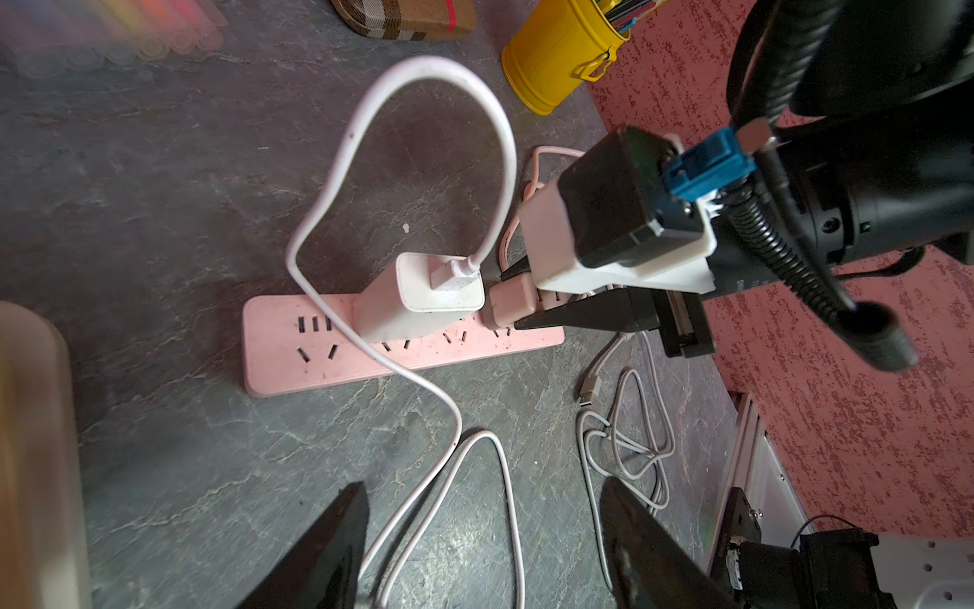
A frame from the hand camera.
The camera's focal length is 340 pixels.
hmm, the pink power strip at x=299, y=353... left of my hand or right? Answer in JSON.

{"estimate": "left"}

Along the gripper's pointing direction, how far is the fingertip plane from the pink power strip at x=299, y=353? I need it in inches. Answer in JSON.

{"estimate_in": 3.0}

